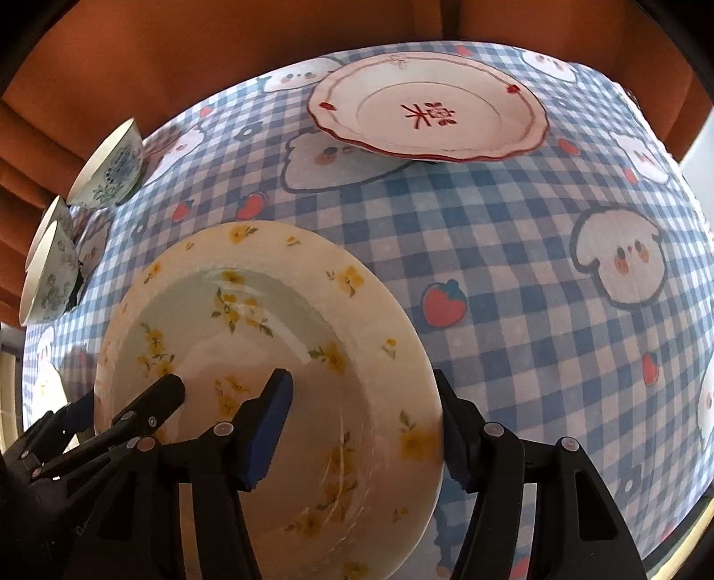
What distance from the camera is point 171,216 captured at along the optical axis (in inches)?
7.49

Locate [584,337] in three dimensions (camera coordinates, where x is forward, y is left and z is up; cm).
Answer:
(11.0, -12.4, -1.7)

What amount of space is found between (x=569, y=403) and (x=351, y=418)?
111 millimetres

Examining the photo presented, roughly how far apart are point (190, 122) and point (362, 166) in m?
0.284

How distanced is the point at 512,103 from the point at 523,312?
164 mm

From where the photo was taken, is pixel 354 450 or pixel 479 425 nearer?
pixel 479 425

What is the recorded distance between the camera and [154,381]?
0.419ft

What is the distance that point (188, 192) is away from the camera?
7.69 inches

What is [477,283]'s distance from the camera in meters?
0.130

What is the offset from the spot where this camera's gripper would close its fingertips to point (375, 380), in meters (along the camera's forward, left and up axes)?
(-0.037, -0.006, 0.011)

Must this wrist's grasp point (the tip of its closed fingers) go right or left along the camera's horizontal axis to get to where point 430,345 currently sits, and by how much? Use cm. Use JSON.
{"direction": "right", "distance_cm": 3.4}

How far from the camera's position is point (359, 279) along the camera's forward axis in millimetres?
105

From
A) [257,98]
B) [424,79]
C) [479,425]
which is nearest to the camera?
[479,425]

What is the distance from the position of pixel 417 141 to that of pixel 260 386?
178 millimetres

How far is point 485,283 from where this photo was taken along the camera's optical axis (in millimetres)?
129

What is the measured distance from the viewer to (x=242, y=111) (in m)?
0.228

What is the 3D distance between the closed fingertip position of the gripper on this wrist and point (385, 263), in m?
0.062

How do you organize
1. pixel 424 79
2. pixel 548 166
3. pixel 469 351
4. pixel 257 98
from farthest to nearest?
1. pixel 257 98
2. pixel 424 79
3. pixel 548 166
4. pixel 469 351

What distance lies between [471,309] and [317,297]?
7.4 cm

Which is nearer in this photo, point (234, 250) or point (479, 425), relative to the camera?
point (479, 425)

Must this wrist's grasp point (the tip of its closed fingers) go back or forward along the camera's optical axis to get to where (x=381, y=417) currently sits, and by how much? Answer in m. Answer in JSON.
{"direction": "back", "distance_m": 0.042}

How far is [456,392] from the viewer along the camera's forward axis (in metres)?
0.116

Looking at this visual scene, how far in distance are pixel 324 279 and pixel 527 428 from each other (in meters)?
0.117

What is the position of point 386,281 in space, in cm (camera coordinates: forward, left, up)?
(13.8, -1.6, 1.3)

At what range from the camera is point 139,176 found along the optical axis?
0.757 ft

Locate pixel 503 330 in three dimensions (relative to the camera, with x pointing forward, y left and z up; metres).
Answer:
(0.120, -0.072, -0.012)

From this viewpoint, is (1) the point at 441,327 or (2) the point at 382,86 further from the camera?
(2) the point at 382,86
